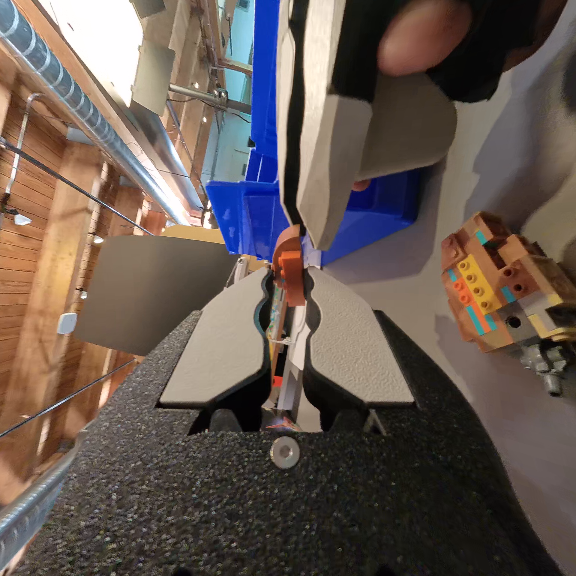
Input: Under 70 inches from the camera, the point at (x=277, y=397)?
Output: yes
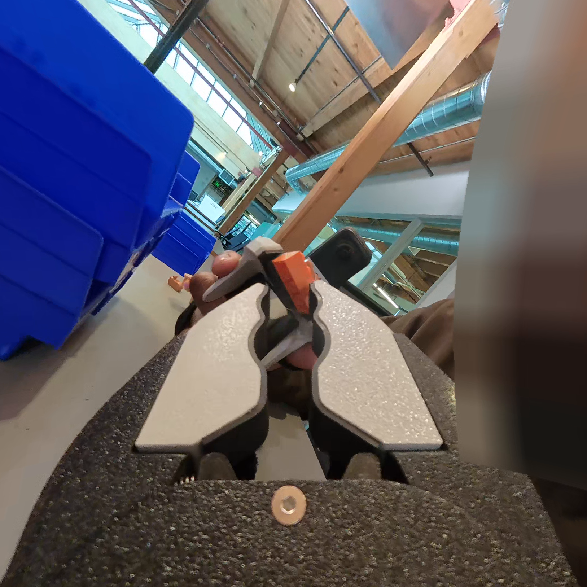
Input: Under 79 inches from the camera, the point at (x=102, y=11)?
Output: no
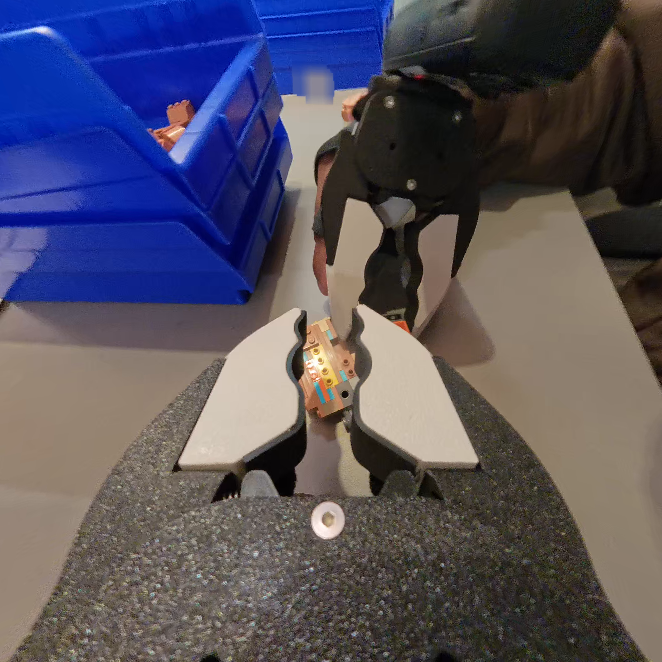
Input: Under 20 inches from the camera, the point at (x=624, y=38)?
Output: yes
